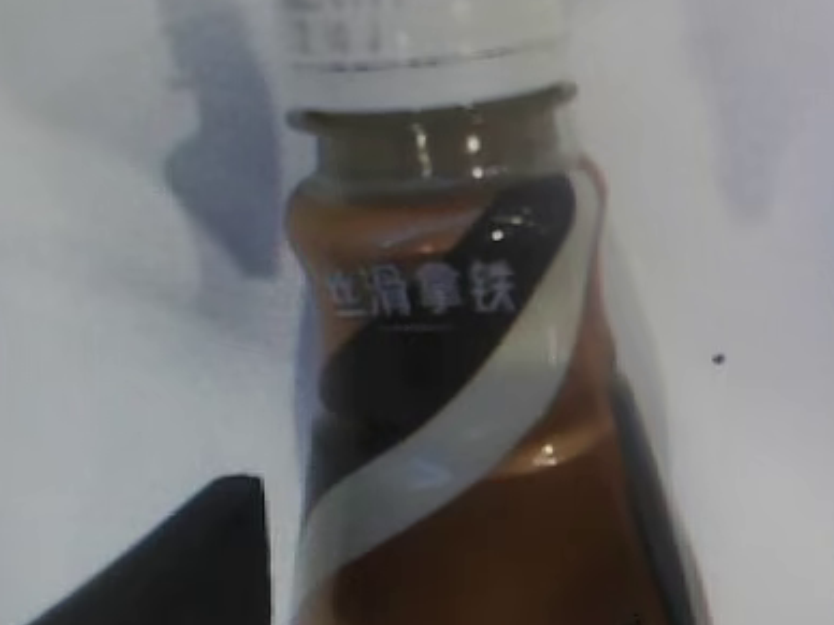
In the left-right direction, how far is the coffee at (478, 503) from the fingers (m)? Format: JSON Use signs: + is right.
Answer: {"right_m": -0.009}
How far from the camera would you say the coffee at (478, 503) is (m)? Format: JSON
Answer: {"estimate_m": 0.117}
